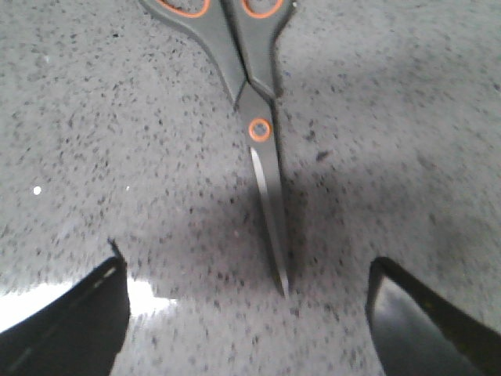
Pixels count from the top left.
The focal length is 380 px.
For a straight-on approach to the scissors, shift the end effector 0.01 meters to the left and 0.07 meters up.
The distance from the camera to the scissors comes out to 0.20 meters.
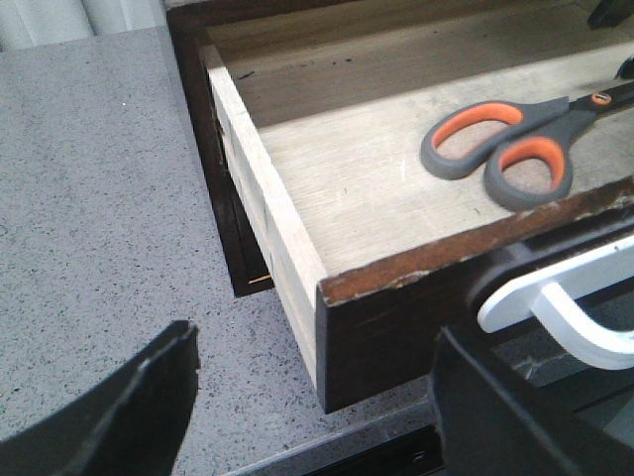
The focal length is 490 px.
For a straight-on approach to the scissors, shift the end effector 0.13 meters to the right and 0.02 meters up.
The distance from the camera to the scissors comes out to 0.28 meters.
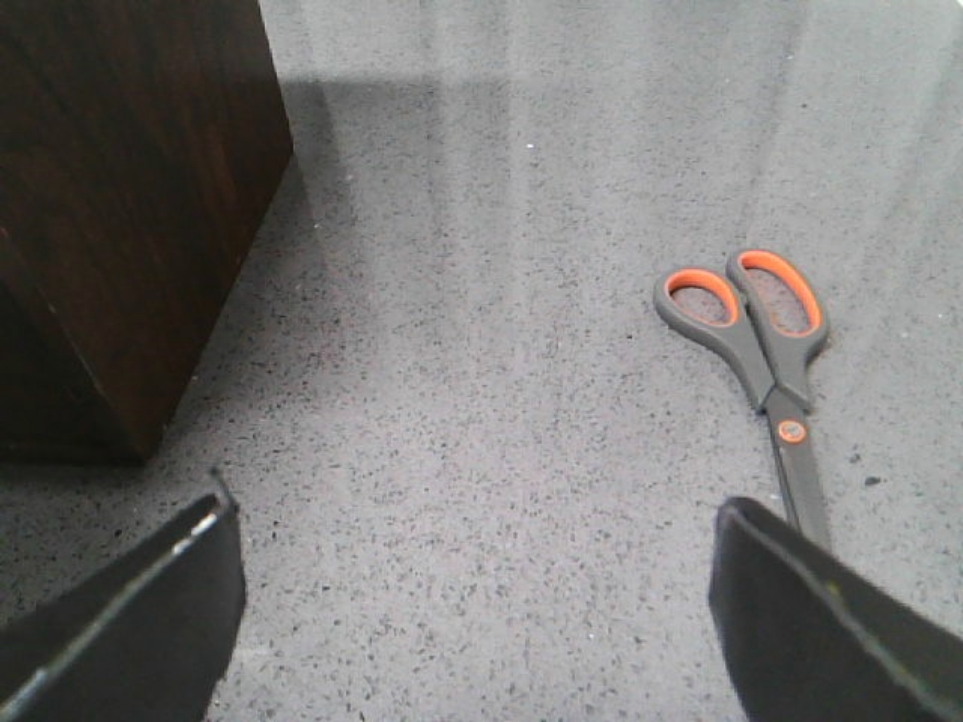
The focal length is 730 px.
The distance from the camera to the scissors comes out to 0.34 meters.
